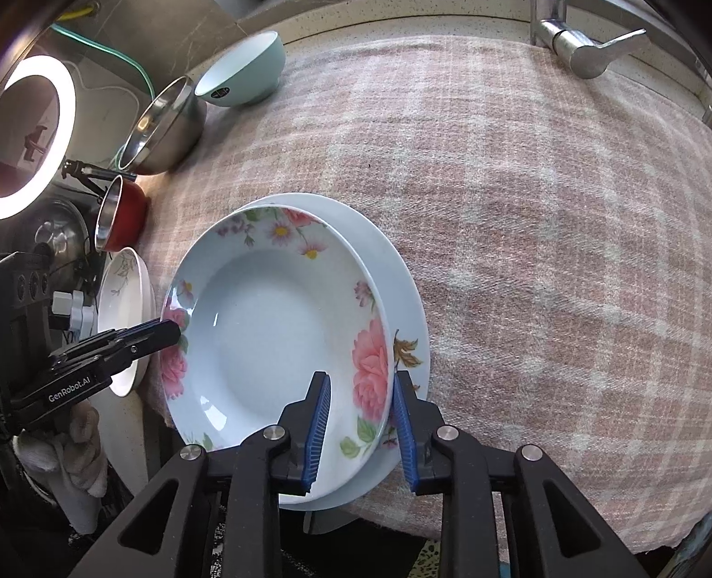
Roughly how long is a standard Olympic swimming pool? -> 50 metres
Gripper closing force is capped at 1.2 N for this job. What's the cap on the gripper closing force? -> The closing force is capped at 1.2 N.
Which is closest to the camera between the deep floral plate at column 272, row 341 and the larger white plate at column 404, row 309? Tell me briefly. -> The larger white plate is nearer the lens.
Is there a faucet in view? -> Yes, there's a metal faucet at the top of the view.
What's the length of the vector from the point at column 211, row 393 to the deep floral plate at column 272, row 341? (Unit: cm) Tell me briefly. -> Close to 6.8 cm.
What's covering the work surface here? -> It's covered by a pink, white and grey checked cloth.
Is the camera closer to the point at column 312, row 261 than to the point at column 411, row 354? Write 1 for yes and 0 for no. -> 0
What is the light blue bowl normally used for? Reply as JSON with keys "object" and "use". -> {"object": "light blue bowl", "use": "holding or serving food"}
